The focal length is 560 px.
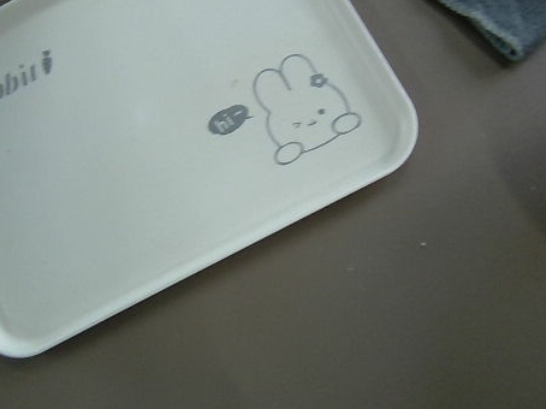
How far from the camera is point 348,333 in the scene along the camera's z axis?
1.115 feet

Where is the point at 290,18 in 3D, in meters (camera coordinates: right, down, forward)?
(0.011, -0.123, 0.366)

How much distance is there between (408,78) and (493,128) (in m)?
0.061

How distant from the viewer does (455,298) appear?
0.339 meters

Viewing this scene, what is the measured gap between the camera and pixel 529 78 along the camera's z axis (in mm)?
353

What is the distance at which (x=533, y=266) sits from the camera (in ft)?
1.113

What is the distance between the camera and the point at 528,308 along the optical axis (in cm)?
33.6

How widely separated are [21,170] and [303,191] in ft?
0.619

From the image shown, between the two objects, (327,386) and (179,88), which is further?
(179,88)

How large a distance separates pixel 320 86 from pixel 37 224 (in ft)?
0.674

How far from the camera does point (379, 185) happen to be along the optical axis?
350mm

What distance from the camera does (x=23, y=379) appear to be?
34.7 cm

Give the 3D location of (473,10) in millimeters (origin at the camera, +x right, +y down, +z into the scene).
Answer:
(125, -121, 350)

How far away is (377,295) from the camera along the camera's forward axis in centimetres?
34.2

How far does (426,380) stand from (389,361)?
24mm

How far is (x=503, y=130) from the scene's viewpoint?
1.150 ft

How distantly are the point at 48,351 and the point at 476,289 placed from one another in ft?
0.876

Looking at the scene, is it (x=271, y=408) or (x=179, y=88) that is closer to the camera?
(x=271, y=408)

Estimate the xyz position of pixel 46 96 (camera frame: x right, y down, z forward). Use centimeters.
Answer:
(-15.4, -7.3, 36.9)

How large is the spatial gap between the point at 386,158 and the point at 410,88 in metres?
0.049
